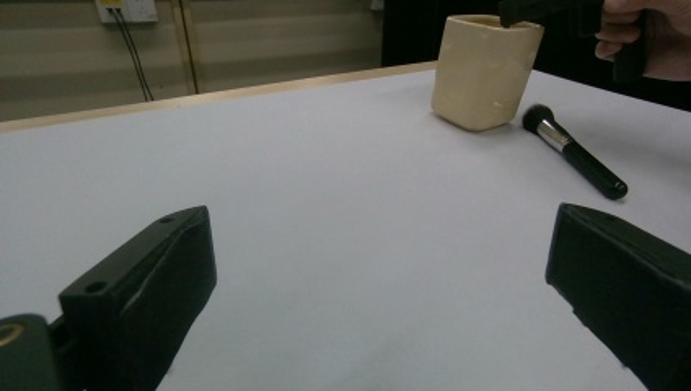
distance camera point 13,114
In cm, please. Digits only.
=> 111.5
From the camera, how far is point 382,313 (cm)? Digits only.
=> 19.2
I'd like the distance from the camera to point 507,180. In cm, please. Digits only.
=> 31.6
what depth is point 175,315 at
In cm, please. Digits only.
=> 7.4
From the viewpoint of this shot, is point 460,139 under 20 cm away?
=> no
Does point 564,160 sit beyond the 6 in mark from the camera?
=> yes
